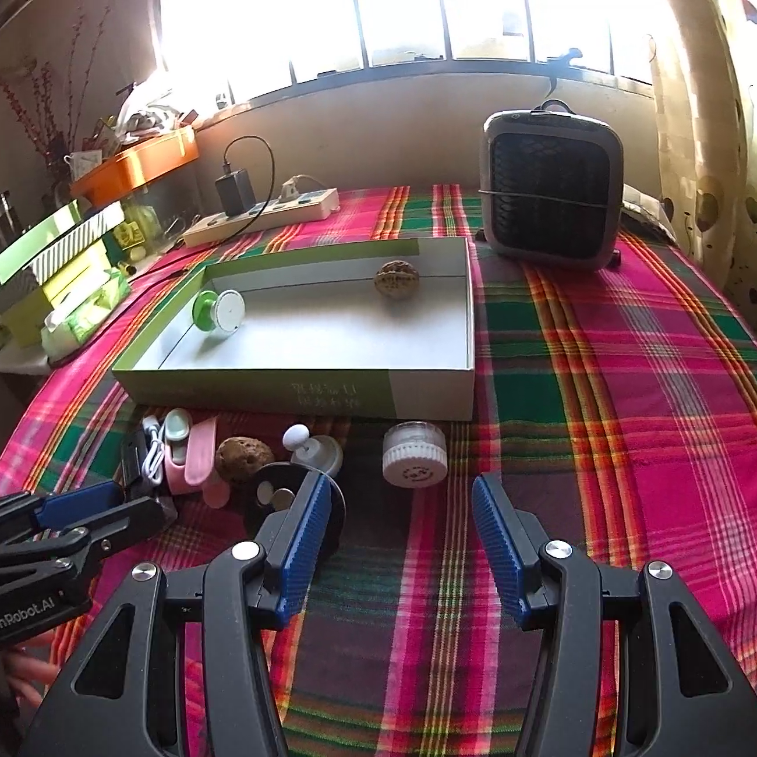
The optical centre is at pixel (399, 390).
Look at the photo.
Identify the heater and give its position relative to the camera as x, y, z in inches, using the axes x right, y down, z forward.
(4.6, -5.7, 8.8)
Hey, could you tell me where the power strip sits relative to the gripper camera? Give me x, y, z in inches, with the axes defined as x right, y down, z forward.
(-7.1, -9.5, 17.0)
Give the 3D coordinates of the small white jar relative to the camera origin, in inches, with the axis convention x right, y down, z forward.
(0.3, 1.0, 5.4)
